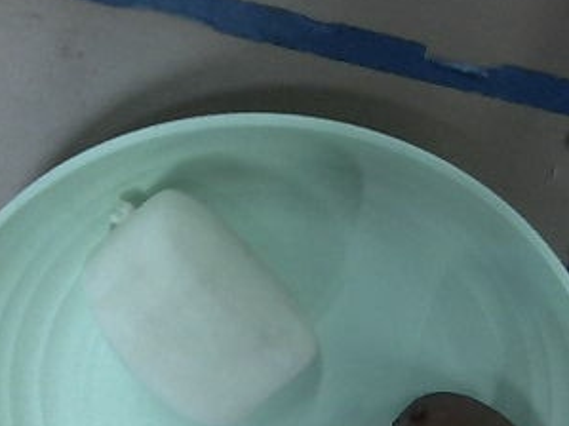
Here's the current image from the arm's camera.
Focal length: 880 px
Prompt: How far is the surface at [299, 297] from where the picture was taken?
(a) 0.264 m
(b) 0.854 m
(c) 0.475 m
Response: a

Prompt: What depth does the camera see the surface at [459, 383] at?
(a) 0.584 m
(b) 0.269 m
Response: b

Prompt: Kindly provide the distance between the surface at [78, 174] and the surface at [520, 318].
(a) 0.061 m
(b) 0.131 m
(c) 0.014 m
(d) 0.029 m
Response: b

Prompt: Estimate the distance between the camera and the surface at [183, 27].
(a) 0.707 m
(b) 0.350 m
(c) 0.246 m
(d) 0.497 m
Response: c

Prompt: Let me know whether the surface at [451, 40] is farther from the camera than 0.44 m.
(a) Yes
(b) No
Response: b

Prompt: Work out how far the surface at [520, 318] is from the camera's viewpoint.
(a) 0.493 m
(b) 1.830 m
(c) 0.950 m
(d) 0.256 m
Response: d

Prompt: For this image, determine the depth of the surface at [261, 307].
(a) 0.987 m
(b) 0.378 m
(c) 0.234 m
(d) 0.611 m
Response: c

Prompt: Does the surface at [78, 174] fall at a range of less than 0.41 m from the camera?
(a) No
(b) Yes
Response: b

